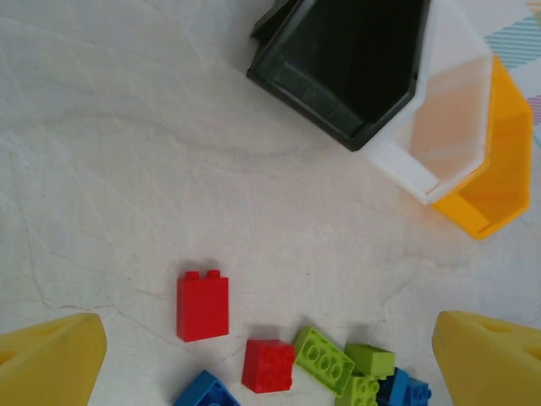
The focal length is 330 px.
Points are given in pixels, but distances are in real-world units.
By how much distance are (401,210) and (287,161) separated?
0.545ft

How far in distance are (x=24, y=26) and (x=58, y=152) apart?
0.238 feet

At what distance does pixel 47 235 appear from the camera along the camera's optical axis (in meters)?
0.183

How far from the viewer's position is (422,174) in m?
0.325

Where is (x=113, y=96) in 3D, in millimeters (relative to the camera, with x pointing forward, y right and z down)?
(209, -96, -68)

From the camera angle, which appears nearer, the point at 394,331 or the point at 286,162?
the point at 286,162

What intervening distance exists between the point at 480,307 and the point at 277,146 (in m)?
0.393

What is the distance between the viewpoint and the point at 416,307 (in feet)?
1.225

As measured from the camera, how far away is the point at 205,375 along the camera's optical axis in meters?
0.216

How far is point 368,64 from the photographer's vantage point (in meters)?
0.302

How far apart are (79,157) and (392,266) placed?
309 mm

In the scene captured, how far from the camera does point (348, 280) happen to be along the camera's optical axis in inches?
12.41

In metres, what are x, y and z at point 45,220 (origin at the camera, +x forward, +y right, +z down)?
(0.183, -0.123, 0.009)

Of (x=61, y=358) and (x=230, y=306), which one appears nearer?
(x=61, y=358)

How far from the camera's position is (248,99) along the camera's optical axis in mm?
268

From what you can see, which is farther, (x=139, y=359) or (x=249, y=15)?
(x=249, y=15)

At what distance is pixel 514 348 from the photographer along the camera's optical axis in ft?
0.220
